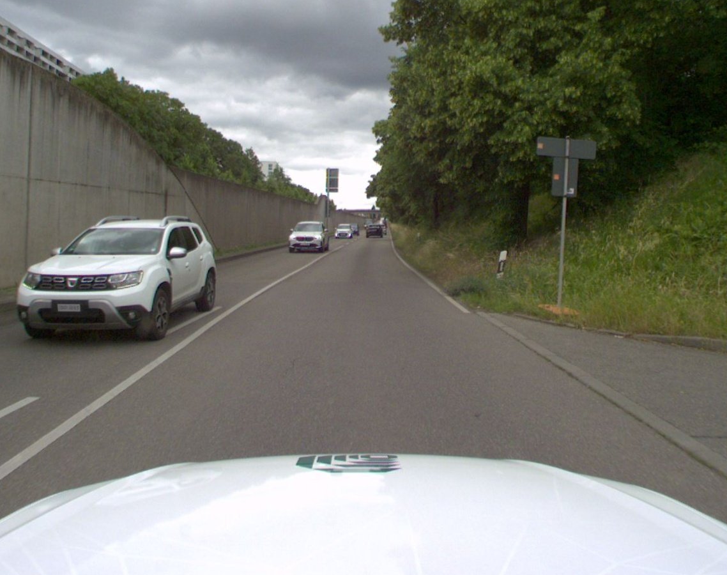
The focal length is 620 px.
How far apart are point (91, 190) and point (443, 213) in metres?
25.9

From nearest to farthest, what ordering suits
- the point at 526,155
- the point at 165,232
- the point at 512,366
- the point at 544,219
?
the point at 512,366
the point at 165,232
the point at 526,155
the point at 544,219

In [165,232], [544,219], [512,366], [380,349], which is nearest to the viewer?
[512,366]

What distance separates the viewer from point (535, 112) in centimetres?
1404

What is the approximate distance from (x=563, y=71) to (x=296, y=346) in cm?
998

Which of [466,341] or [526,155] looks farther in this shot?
[526,155]

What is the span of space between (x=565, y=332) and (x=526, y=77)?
27.4 ft

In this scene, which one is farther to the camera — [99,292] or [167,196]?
[167,196]

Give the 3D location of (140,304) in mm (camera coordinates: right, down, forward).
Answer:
(-2990, 205, 8228)

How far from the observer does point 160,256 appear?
8774mm

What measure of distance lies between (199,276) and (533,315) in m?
5.52

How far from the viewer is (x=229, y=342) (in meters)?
7.94

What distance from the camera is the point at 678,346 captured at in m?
8.02

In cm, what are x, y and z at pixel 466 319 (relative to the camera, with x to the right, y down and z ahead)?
(158, 46, 982)

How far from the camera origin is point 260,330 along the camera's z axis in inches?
348

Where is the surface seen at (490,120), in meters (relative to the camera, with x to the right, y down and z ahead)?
(3.02, -3.97, 14.61)

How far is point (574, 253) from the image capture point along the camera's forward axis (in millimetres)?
13799

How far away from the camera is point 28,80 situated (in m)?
12.2

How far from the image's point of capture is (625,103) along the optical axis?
46.4 ft

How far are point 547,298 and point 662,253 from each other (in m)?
2.78

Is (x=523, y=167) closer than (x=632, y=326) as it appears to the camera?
No

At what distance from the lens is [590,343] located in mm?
8043

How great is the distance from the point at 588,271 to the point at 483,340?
5.17 metres
